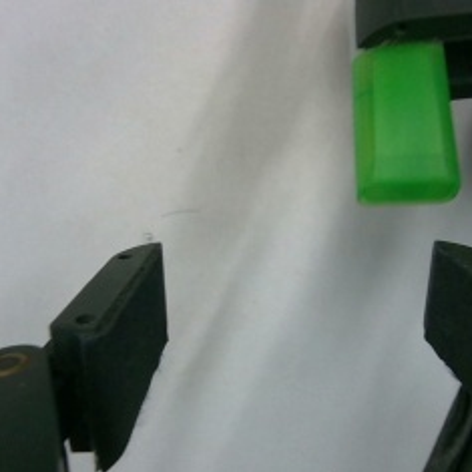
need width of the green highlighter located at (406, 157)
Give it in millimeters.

roughly 24 millimeters

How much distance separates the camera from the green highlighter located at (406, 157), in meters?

Roughly 0.11 meters from the viewpoint.

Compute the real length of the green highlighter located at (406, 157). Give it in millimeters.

close to 42 millimeters

